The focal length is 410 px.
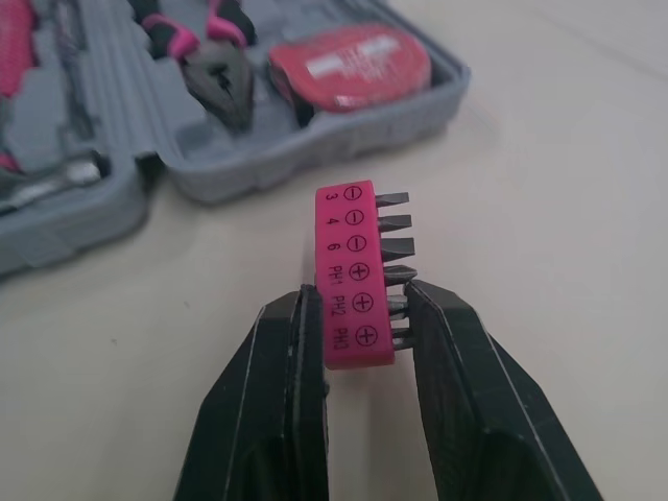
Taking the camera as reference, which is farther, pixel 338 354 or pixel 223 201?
pixel 223 201

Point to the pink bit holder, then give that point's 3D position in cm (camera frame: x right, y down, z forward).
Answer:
(353, 272), at (0.4, 0.5, 9.9)

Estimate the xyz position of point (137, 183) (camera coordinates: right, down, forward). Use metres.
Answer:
(-0.065, -0.022, 0.133)

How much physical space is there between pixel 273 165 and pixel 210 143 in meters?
0.030

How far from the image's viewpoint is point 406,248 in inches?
4.12

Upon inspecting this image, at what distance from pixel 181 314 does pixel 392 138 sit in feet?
0.324

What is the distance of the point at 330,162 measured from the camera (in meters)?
0.153

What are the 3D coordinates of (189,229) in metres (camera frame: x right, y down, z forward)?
(-0.050, -0.008, 0.141)

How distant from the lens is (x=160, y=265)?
133 mm

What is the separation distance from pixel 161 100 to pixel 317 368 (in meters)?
0.139

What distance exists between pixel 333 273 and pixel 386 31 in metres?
0.115

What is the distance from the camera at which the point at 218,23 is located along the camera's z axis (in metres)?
0.185

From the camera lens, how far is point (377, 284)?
0.096 metres

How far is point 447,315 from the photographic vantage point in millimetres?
74

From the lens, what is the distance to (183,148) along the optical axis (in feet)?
0.483

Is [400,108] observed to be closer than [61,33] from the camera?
Yes

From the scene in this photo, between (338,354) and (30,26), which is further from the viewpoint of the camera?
(30,26)

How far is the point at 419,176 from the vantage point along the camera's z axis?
15.5 cm
